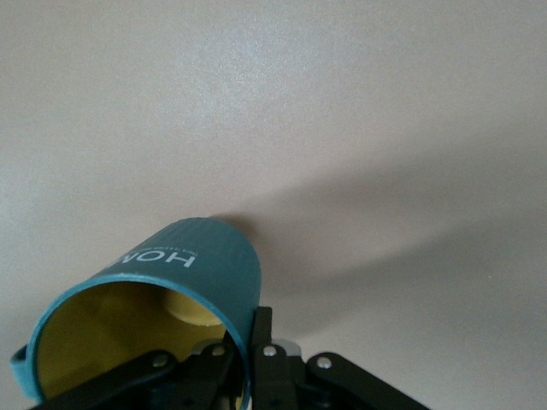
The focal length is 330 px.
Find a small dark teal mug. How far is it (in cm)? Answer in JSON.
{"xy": [185, 288], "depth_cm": 12.1}
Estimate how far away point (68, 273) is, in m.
0.263
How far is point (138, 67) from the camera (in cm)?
21.5
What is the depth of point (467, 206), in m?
0.203
